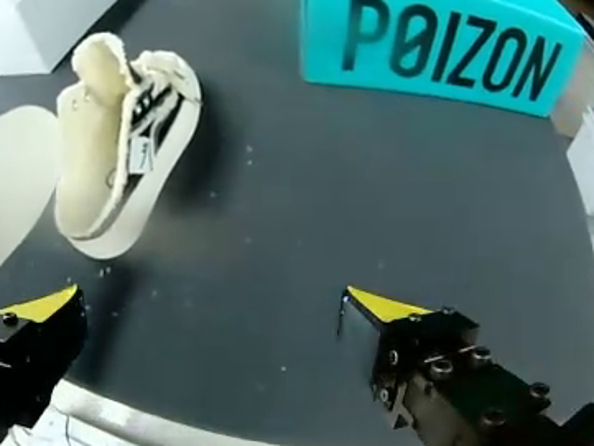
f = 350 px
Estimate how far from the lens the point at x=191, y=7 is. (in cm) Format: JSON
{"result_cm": 51.0}
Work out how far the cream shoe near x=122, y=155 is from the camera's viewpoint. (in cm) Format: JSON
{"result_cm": 25.7}
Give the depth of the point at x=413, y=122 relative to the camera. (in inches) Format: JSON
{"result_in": 15.5}
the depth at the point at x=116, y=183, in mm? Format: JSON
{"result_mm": 261}
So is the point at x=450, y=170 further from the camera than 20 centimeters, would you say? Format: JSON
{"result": true}
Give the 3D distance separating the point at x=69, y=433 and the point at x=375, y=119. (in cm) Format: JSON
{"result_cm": 103.4}
